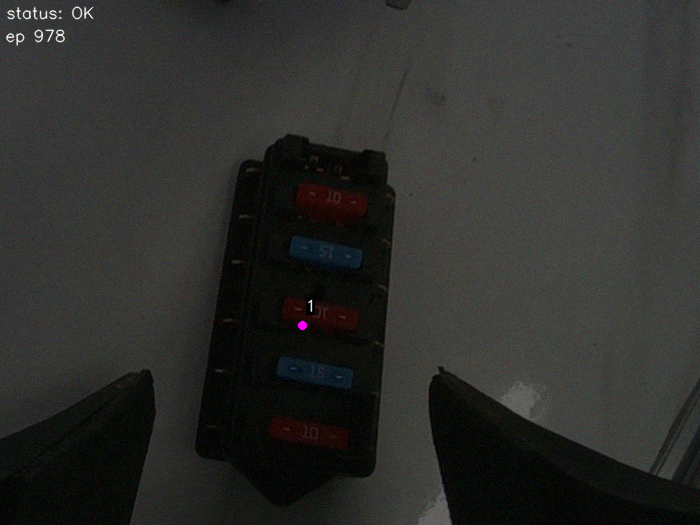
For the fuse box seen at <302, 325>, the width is 4.8 centimeters.
